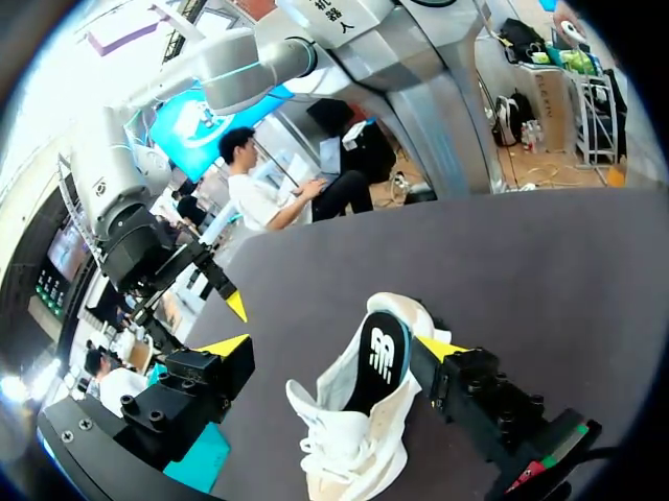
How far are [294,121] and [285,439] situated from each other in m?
1.888

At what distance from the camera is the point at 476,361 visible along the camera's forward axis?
60 mm

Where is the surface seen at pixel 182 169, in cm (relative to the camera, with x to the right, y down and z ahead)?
(-104.5, -60.0, 119.5)

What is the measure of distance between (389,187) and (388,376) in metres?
2.024

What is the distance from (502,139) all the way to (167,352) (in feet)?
7.683

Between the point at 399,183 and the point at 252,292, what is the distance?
5.729ft

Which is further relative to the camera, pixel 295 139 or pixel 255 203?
pixel 295 139

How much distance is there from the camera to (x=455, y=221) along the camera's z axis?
0.354 metres

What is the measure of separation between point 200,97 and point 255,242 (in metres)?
1.218

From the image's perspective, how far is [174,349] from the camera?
0.189 meters

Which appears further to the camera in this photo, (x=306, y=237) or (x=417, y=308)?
(x=306, y=237)

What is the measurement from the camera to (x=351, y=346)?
23.5cm

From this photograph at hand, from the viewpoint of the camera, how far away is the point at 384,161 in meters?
2.086

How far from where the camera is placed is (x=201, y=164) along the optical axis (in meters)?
1.245

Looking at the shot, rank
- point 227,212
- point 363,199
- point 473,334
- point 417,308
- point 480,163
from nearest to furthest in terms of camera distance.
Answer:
1. point 417,308
2. point 473,334
3. point 480,163
4. point 363,199
5. point 227,212

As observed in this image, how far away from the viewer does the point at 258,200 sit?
3.661 feet

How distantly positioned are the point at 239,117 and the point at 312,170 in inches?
34.07

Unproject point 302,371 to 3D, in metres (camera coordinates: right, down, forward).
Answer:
(-0.053, 0.204, 0.351)

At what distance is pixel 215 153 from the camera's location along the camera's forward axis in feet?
4.153

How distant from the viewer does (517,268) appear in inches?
9.06

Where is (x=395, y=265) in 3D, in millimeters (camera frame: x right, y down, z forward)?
(112, 18, 383)

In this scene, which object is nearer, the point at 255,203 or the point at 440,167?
the point at 440,167

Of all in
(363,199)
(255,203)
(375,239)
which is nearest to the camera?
(375,239)
